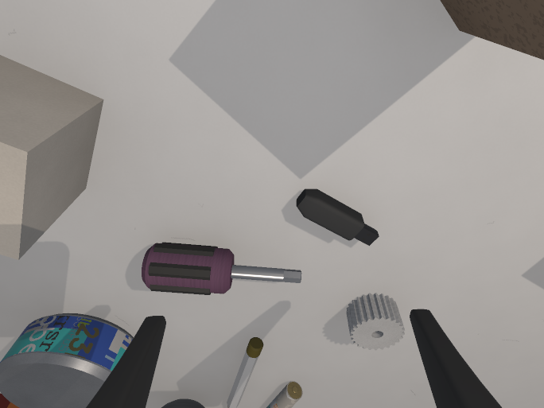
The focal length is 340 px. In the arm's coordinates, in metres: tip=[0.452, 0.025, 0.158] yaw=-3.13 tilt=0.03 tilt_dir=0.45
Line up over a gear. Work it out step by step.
Gear: pixel (374, 321)
Spot straight below the gripper: (288, 218)
Error right in the image ~ 0.051 m
Error up in the image ~ -0.064 m
Image right, in the arm's axes = (cos(yaw), sin(yaw)) = (cos(-3.13), sin(-3.13)) = (-1.000, -0.012)
Image up, in the arm's axes = (-sin(yaw), cos(yaw)) = (0.012, -1.000)
Move = error right * image right + error up * image up = 0.051 * (-1.000, -0.012) + (-0.064) * (0.012, -1.000) = (-0.052, 0.063) m
New position = tip + move = (0.452, 0.025) + (-0.052, 0.063) = (0.400, 0.088) m
Length of the move = sqrt((-0.052)**2 + 0.063**2) = 0.082 m
Already lined up (within 0.02 m)? 0.082 >= 0.02, so no
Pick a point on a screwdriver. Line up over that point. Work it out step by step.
Screwdriver: pixel (202, 270)
Spot straight below the gripper: (288, 218)
Error right in the image ~ -0.044 m
Error up in the image ~ -0.014 m
Image right, in the arm's axes = (cos(yaw), sin(yaw)) = (cos(-3.13), sin(-3.13)) = (-1.000, -0.012)
Image up, in the arm's axes = (-sin(yaw), cos(yaw)) = (0.012, -1.000)
Move = error right * image right + error up * image up = -0.044 * (-1.000, -0.012) + (-0.014) * (0.012, -1.000) = (0.044, 0.015) m
New position = tip + move = (0.452, 0.025) + (0.044, 0.015) = (0.496, 0.040) m
Length of the move = sqrt(0.044**2 + 0.015**2) = 0.046 m
Already lined up (within 0.02 m)? 0.046 >= 0.02, so no
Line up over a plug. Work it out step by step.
Plug: pixel (335, 216)
Spot straight below the gripper: (288, 218)
Error right in the image ~ 0.024 m
Error up in the image ~ 0.011 m
Image right, in the arm's axes = (cos(yaw), sin(yaw)) = (cos(-3.13), sin(-3.13)) = (-1.000, -0.012)
Image up, in the arm's axes = (-sin(yaw), cos(yaw)) = (0.012, -1.000)
Move = error right * image right + error up * image up = 0.024 * (-1.000, -0.012) + 0.011 * (0.012, -1.000) = (-0.024, -0.011) m
New position = tip + move = (0.452, 0.025) + (-0.024, -0.011) = (0.428, 0.014) m
Length of the move = sqrt((-0.024)**2 + (-0.011)**2) = 0.026 m
Already lined up (within 0.02 m)? 0.026 >= 0.02, so no
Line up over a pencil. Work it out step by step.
Pencil: pixel (245, 371)
Spot straight below the gripper: (288, 218)
Error right in the image ~ -0.034 m
Error up in the image ~ -0.134 m
Image right, in the arm's axes = (cos(yaw), sin(yaw)) = (cos(-3.13), sin(-3.13)) = (-1.000, -0.012)
Image up, in the arm's axes = (-sin(yaw), cos(yaw)) = (0.012, -1.000)
Move = error right * image right + error up * image up = -0.034 * (-1.000, -0.012) + (-0.134) * (0.012, -1.000) = (0.032, 0.134) m
New position = tip + move = (0.452, 0.025) + (0.032, 0.134) = (0.484, 0.159) m
Length of the move = sqrt(0.032**2 + 0.134**2) = 0.138 m
Already lined up (within 0.02 m)? 0.138 >= 0.02, so no
